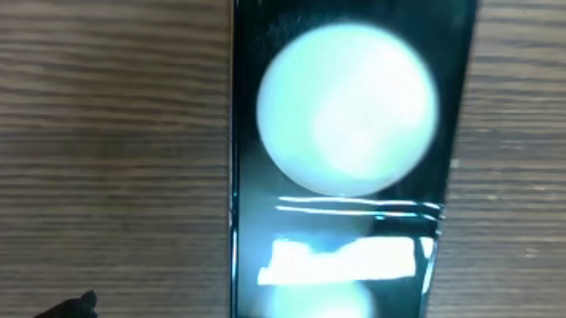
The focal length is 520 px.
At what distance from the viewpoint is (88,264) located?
0.19 m

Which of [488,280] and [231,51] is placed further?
[488,280]

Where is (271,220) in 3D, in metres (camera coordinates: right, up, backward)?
(-0.003, -0.020, -0.174)

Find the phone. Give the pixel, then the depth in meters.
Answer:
(348, 178), 0.167 meters

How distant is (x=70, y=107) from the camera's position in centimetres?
17.2

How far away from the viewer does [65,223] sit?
0.19 metres

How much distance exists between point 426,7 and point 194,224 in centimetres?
10.6

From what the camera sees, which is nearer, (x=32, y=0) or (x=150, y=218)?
(x=32, y=0)

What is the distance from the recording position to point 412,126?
16.0 cm

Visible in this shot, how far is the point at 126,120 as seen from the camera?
172mm

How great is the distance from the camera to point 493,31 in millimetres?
154

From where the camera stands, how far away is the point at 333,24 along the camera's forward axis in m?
0.15

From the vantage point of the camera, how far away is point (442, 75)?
15.3cm

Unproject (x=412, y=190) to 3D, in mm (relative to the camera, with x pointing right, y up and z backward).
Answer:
(43, -10, -168)

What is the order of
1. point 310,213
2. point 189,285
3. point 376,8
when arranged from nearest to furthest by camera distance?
point 376,8, point 310,213, point 189,285

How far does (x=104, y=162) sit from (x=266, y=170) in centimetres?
5.4

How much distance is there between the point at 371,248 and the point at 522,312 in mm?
70

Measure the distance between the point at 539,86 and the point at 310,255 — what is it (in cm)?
9.5
